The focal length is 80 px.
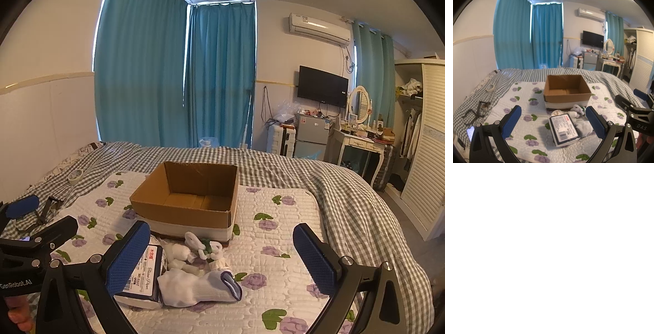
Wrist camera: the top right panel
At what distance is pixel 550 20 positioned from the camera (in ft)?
5.622

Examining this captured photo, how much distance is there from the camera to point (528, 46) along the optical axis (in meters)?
1.885

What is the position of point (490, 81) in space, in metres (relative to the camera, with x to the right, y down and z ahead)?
(-0.639, -0.033, 0.600)

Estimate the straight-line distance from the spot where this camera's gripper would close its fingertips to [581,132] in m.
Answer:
0.180

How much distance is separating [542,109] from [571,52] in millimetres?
2134

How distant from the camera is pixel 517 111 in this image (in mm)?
92

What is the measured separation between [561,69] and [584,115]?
0.546m

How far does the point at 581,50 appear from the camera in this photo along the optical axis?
1.833 meters

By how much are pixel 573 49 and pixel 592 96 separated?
1995mm

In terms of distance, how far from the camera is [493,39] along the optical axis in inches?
24.08

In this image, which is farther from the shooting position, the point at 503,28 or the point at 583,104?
the point at 503,28

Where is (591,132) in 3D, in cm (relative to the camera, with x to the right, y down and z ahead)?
(13.9, 17.3, 21.4)

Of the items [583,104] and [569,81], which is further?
[569,81]

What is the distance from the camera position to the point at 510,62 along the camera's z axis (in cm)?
118.2

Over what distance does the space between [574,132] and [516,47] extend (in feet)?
5.164

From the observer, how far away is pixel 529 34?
1772 millimetres

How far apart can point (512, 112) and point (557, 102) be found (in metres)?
0.268

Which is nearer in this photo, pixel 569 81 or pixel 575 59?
pixel 569 81

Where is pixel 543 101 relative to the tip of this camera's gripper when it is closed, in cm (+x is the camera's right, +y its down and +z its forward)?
(-5.1, 6.6, 30.3)

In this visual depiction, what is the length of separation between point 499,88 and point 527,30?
72.06 inches

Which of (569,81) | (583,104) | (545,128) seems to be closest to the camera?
(545,128)

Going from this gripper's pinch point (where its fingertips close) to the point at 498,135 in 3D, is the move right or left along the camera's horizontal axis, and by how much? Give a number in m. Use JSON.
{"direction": "left", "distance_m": 0.048}

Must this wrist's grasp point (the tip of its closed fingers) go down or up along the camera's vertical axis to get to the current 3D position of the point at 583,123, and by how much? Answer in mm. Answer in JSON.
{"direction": "down", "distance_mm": 105}

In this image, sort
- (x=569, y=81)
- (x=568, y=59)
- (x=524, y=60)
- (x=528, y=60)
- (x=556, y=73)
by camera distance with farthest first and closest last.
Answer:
(x=568, y=59) → (x=528, y=60) → (x=524, y=60) → (x=556, y=73) → (x=569, y=81)

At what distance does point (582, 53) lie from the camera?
5.929ft

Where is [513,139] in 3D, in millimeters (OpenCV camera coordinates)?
(-150, 213, 217)

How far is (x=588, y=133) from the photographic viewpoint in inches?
8.31
